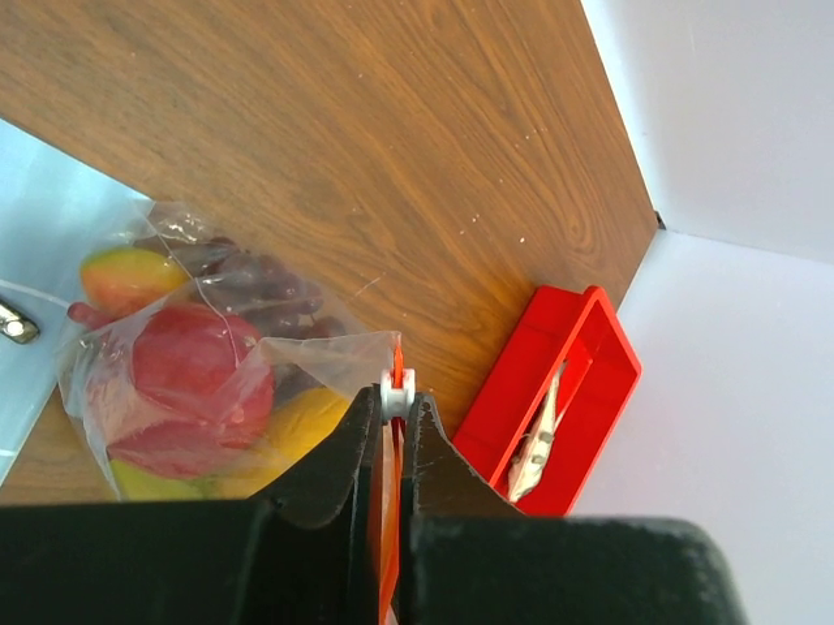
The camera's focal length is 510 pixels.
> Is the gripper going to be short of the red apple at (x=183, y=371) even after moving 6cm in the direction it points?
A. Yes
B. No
B
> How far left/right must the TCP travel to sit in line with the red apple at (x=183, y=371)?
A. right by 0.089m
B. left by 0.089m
B
